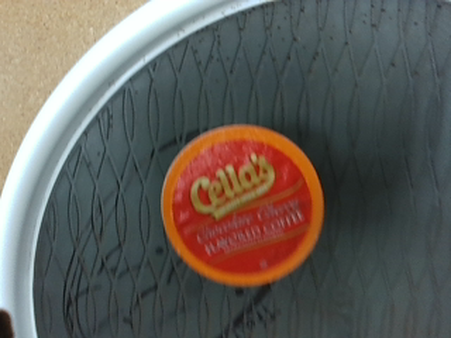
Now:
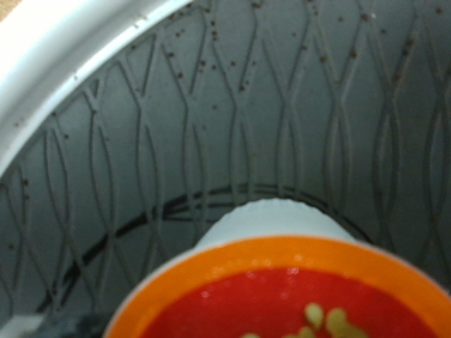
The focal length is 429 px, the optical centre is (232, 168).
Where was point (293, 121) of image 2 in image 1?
[258, 92]
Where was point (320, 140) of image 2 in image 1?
[271, 103]
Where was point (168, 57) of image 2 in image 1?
[194, 54]
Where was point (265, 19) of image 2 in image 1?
[246, 38]
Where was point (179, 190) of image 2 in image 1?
[195, 127]
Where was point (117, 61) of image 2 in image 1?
[167, 55]
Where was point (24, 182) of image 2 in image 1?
[109, 118]
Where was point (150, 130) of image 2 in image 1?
[181, 93]
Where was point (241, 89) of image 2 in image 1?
[231, 74]
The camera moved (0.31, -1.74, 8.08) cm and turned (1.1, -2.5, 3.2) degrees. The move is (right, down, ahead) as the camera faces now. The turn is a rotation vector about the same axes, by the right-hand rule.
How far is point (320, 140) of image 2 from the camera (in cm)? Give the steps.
In image 1: (271, 103)
Lens distortion: small
Corrected for the turn = (271, 103) rotated by (-1.1, 2.5, -3.2) degrees = (286, 109)
Shift in x = 286 − 320 = -34 px
Pixels from centre = 286 − 232 = 54 px
Depth = (focal length × move right − pixels from centre × move ahead) / shift = (429 × 0.31 − 54 × 8.08) / (-34) = (132.99 − 436.32) / (-34) = -303.33 / (-34) = 8.9 cm
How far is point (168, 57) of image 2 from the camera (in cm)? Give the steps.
In image 1: (194, 54)
Lens distortion: small
Corrected for the turn = (194, 54) rotated by (-1.1, 2.5, -3.2) degrees = (207, 65)
Shift in x = 207 − 168 = 39 px
Pixels from centre = 207 − 232 = -25 px
Depth = (focal length × move right − pixels from centre × move ahead) / shift = (429 × 0.31 − (-25) × 8.08) / 39 = (132.99 − (-202)) / 39 = 334.99 / 39 = 8.6 cm
